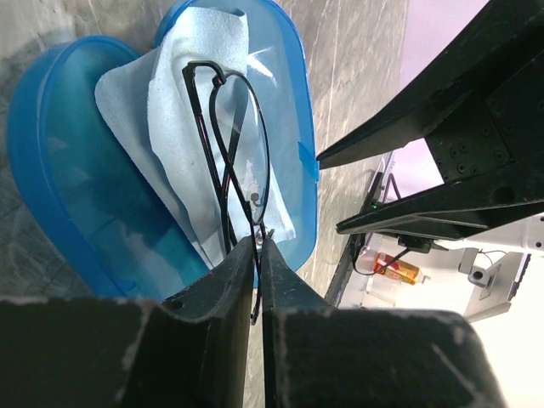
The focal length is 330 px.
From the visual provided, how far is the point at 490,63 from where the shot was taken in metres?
0.146

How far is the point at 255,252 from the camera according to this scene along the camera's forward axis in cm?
12.8

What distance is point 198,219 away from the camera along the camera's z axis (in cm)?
14.4

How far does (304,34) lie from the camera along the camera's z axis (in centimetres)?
23.3

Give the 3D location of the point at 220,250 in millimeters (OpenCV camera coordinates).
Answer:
(-24, 21, 161)

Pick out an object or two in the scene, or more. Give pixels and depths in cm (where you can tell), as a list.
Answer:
- light-blue cloth [183,93]: 11.8 cm
- open blue case [59,170]: 10.0 cm
- sunglasses [240,127]

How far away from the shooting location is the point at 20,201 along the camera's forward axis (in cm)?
9.4

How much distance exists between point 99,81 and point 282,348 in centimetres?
10.3

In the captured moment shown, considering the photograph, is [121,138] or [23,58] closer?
[23,58]

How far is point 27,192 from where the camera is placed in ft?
0.304

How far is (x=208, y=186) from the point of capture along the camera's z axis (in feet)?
0.462

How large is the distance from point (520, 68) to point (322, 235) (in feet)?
0.937

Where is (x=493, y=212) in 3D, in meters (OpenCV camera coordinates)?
(0.113, 0.003, 0.167)

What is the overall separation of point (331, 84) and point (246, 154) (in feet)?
0.640

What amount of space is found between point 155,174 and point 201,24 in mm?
57

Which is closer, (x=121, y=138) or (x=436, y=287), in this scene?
(x=121, y=138)

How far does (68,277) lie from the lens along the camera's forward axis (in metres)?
0.113

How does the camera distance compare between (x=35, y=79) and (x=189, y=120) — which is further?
(x=189, y=120)
